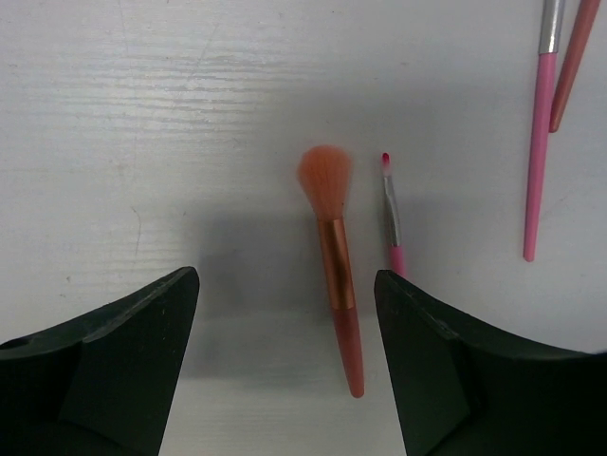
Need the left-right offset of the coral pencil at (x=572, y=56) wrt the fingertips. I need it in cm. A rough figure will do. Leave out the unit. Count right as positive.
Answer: +11
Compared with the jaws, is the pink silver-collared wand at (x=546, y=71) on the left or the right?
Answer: right
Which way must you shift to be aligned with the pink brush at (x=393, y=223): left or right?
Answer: right
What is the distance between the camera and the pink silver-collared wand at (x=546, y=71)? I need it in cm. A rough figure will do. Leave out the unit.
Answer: 14
